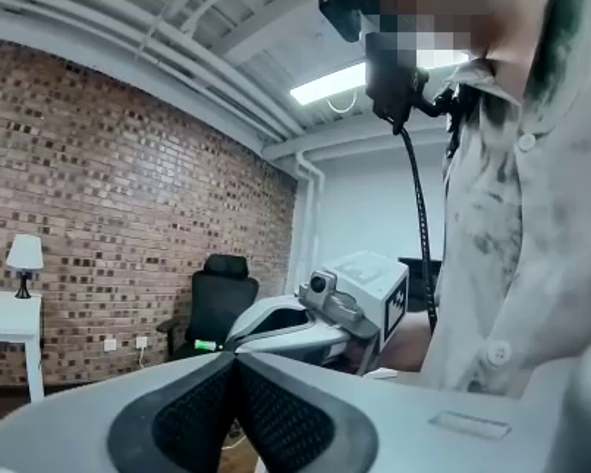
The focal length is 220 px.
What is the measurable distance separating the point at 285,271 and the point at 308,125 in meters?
1.91

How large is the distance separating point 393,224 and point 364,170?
70.4 centimetres

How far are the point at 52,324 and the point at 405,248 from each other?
3.04 m

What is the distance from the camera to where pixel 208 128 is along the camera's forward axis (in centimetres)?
181.1

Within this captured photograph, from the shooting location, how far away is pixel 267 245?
2576 mm

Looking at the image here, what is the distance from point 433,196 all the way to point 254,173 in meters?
1.94

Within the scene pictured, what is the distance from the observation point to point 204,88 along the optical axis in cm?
150.2

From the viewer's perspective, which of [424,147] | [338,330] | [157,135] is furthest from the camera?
[424,147]

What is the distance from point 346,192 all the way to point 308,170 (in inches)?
19.97

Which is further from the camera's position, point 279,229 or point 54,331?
point 279,229

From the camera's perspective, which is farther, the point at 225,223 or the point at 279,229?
the point at 279,229

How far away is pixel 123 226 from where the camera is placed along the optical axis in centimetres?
119.1

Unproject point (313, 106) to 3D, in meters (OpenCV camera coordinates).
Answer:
(0.255, -1.459, 2.380)

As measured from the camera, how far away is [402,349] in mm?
269

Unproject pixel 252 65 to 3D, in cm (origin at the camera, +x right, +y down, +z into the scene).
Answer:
(-29.3, -157.1, 173.8)

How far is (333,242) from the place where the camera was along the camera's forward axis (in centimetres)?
259.2

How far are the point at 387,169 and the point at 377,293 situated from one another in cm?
263.0

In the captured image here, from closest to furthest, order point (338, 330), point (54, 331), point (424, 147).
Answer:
point (338, 330) → point (54, 331) → point (424, 147)

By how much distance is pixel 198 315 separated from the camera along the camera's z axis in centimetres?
140.0

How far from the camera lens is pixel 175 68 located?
1.31 metres

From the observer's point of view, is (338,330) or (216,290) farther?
(216,290)

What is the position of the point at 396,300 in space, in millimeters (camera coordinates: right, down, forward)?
(105, 64, 225)

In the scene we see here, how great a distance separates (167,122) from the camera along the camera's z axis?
1453mm
